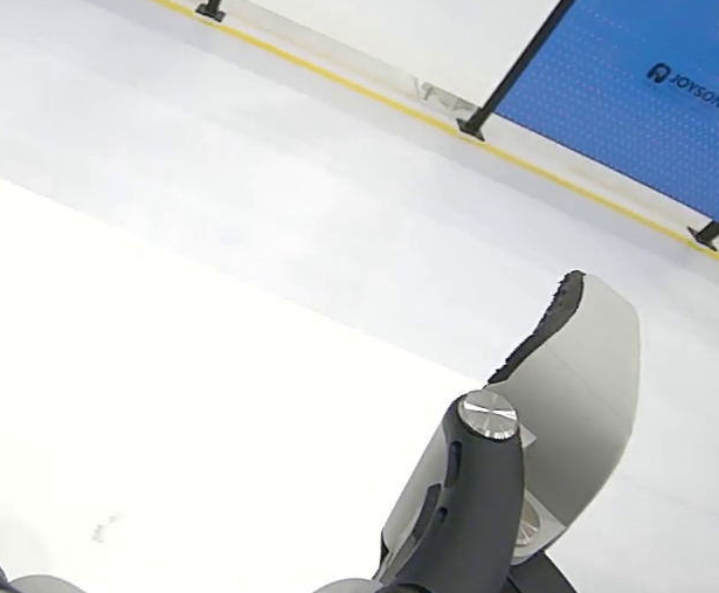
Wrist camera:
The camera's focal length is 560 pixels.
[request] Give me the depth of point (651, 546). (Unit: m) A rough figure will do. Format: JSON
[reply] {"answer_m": 1.65}
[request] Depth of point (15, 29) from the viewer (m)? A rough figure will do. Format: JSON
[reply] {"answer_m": 1.68}
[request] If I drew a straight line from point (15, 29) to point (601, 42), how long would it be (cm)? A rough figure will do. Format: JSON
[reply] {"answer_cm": 248}
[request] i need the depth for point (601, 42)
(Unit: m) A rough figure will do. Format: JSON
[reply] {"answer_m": 2.69}
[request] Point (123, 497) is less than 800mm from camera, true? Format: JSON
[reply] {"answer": true}
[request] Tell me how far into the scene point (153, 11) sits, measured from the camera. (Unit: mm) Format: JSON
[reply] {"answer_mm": 2180}
